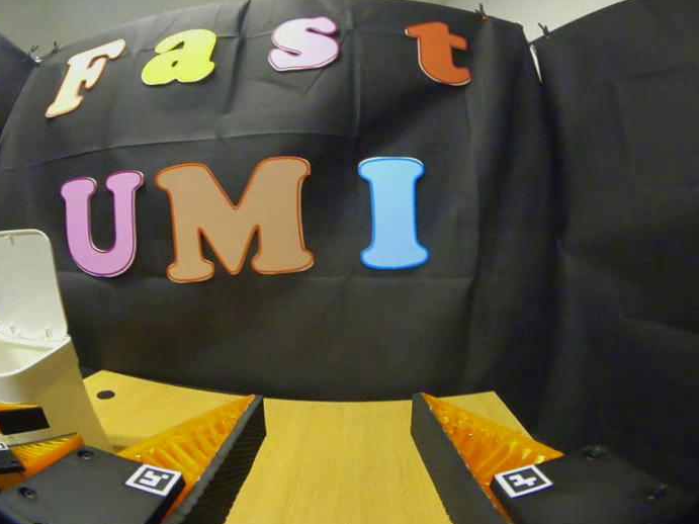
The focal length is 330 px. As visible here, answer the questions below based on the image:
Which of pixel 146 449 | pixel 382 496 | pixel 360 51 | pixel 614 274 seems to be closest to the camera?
pixel 146 449

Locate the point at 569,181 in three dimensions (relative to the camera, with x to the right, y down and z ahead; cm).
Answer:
(58.5, -25.0, 72.7)

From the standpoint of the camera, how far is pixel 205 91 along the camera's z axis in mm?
714

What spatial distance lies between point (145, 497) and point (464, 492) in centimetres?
9.4

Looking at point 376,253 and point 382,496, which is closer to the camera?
point 382,496

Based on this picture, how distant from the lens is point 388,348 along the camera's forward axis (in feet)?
2.492

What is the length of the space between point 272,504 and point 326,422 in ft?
0.898

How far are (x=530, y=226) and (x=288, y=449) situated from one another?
789 mm

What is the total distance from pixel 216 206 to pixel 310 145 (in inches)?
10.65

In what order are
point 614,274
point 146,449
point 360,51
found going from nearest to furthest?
point 146,449
point 614,274
point 360,51

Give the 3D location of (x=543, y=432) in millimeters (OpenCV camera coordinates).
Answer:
(592, 561, 744)

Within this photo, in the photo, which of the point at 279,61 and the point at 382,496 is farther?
the point at 279,61

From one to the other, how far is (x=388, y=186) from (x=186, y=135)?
52.6 cm

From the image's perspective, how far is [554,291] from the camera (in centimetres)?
77.1

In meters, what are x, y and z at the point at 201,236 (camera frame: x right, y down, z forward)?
(-0.349, -0.074, 0.736)

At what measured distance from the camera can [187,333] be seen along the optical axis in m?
0.745

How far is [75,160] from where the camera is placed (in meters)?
0.664

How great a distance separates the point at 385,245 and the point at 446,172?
0.251 m

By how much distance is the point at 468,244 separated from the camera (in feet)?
2.457

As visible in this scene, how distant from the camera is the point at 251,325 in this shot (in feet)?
2.455

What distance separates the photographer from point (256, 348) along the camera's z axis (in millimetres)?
752

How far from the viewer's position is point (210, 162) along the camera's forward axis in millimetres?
722
